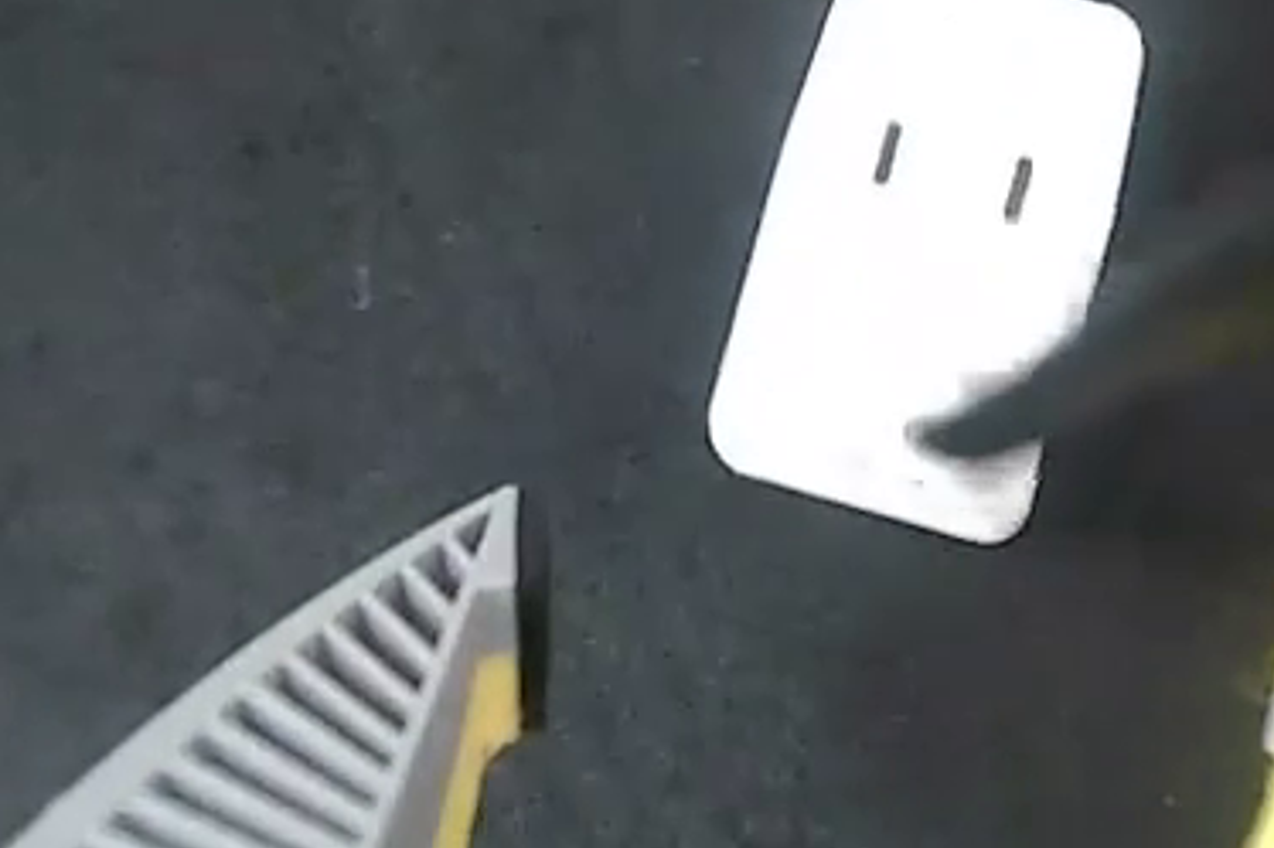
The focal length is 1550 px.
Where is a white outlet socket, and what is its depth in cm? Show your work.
Location: (931, 284)
Opposite edges: (776, 161), (1106, 260)
Span in the image = sqrt((1106 - 776)**2 + (260 - 161)**2) = 345 px
Actual span ~ 3.0 cm
Depth = focal length * actual span / span in the image = 1550 * 3.0 / 345 = 13.5 cm
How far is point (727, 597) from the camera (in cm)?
15.8
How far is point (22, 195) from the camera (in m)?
0.163
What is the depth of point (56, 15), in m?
0.162
